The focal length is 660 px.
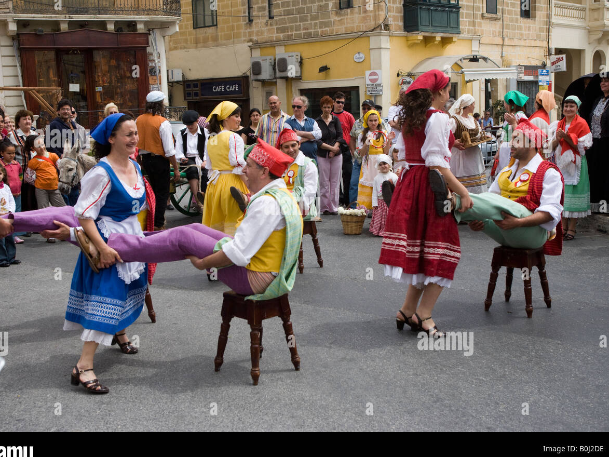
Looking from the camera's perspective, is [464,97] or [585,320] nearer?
[585,320]

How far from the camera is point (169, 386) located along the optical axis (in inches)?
174

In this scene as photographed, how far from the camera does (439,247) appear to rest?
16.7ft

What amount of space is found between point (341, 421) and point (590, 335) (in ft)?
8.17

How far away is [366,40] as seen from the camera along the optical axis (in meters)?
23.4

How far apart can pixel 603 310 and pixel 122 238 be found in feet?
13.8

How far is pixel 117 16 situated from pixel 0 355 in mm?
19780

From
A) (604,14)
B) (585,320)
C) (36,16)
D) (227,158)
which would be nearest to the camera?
(585,320)

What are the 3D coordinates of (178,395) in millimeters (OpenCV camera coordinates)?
(-812, 1079, 4271)

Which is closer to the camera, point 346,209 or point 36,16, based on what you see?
point 346,209

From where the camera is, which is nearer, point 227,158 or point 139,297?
point 139,297

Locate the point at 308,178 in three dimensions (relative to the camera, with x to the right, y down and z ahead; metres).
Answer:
(0.05, -0.56, 7.38)

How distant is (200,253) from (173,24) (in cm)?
2167

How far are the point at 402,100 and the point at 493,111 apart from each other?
76.3 ft

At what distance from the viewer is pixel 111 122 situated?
443cm

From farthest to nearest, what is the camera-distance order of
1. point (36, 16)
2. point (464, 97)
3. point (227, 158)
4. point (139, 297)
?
point (36, 16)
point (464, 97)
point (227, 158)
point (139, 297)

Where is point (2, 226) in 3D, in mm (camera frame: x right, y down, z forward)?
(-2135, -17, 4649)

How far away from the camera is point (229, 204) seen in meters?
6.71

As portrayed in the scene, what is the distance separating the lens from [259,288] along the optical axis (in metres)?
4.30

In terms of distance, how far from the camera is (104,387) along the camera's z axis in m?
4.31

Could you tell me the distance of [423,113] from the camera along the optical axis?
196 inches

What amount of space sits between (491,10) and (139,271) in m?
26.2

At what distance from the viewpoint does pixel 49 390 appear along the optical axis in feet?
14.4
